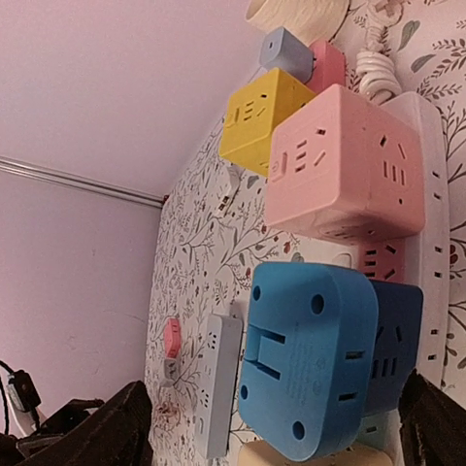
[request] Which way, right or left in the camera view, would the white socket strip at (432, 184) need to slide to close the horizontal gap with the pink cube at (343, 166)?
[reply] left
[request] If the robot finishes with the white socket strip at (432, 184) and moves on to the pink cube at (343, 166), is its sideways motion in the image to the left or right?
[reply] left
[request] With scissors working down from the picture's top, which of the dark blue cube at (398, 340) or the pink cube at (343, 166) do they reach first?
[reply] the pink cube
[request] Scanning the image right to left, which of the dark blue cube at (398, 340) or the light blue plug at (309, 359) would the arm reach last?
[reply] the light blue plug
